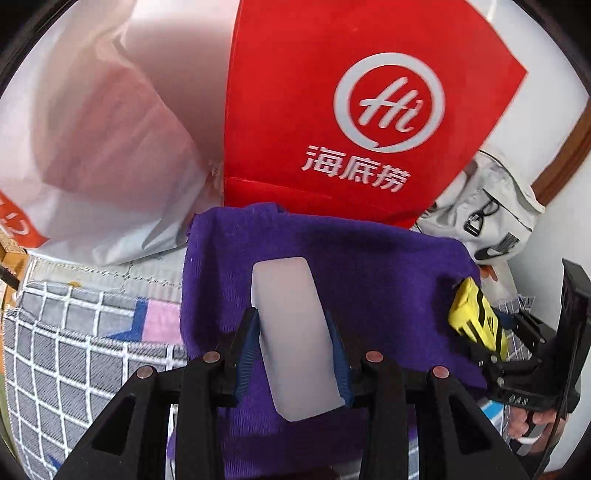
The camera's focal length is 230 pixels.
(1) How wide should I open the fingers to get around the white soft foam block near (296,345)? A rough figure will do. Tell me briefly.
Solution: The true width of the white soft foam block near (296,345) is 3 centimeters.
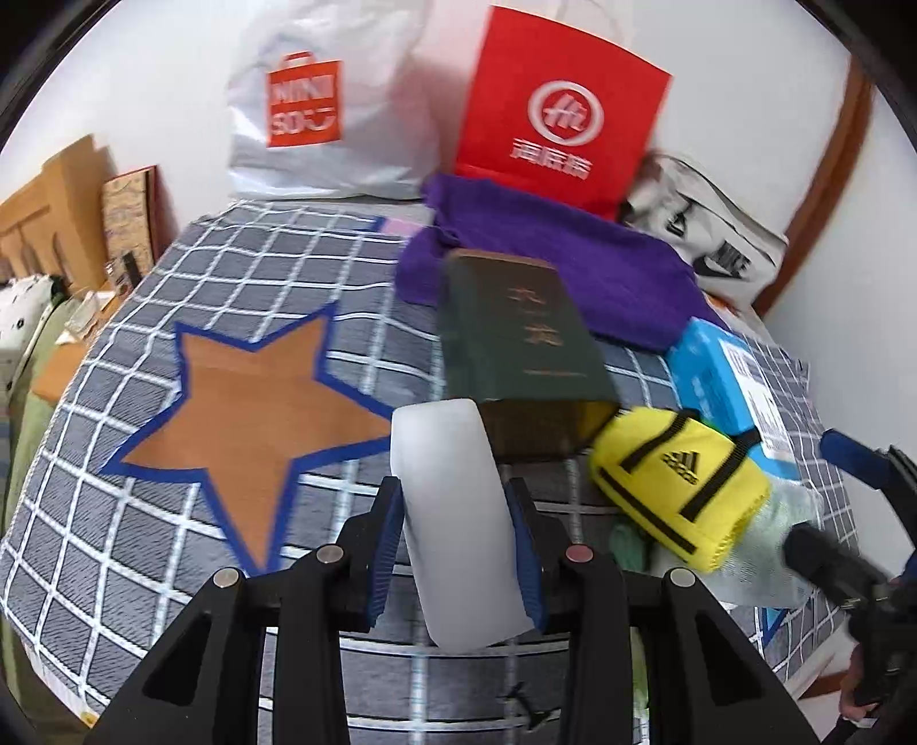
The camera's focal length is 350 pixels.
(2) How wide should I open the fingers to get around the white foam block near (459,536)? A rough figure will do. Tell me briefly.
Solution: The true width of the white foam block near (459,536) is 3 centimeters.
